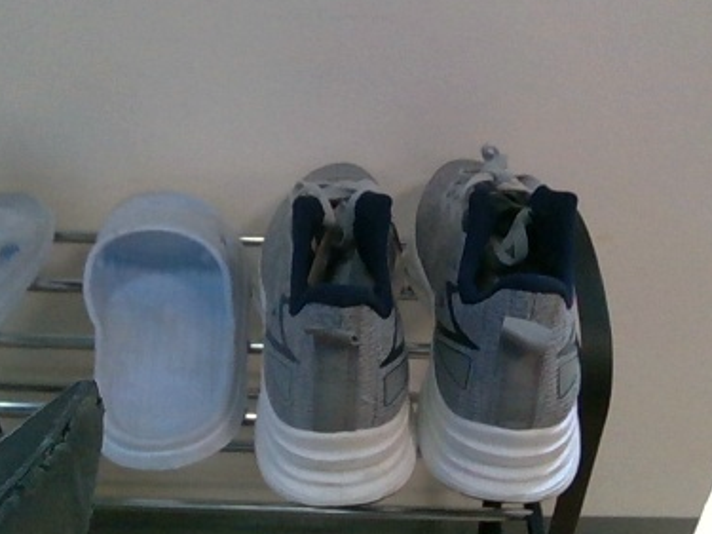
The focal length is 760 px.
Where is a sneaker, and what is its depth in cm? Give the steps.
Location: (331, 430)
Edges: (267, 340), (401, 329)
Span in pixels = √((401 − 267)² + (340 − 329)²) = 134 px
Physical span ≈ 6.9 cm
Depth = focal length × physical span / span in pixels = 760 × 6.9 / 134 = 39.1 cm
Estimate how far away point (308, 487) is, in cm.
38.1
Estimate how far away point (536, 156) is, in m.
0.557
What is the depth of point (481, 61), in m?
0.520
